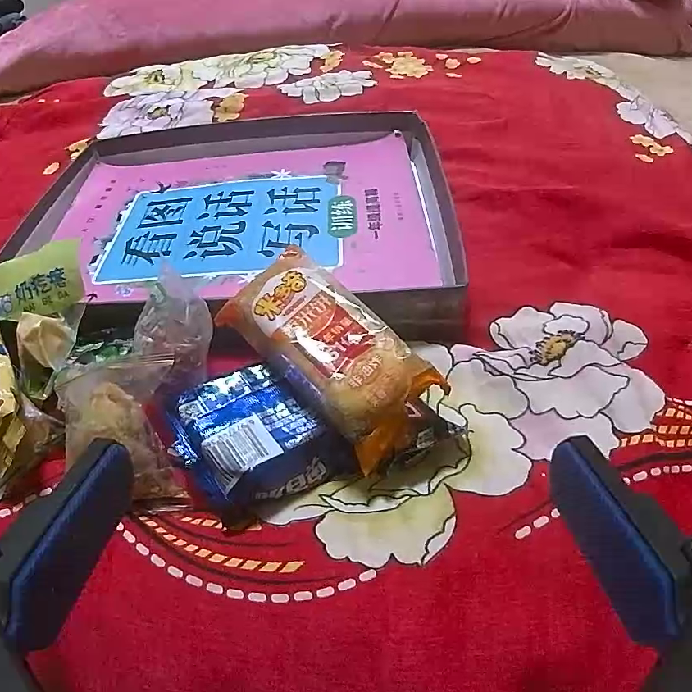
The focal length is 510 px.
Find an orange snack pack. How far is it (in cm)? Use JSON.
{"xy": [320, 338], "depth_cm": 20.1}
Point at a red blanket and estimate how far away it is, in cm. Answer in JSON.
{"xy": [421, 619], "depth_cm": 15.0}
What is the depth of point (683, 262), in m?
0.290
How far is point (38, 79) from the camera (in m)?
0.695
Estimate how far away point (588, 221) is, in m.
0.320
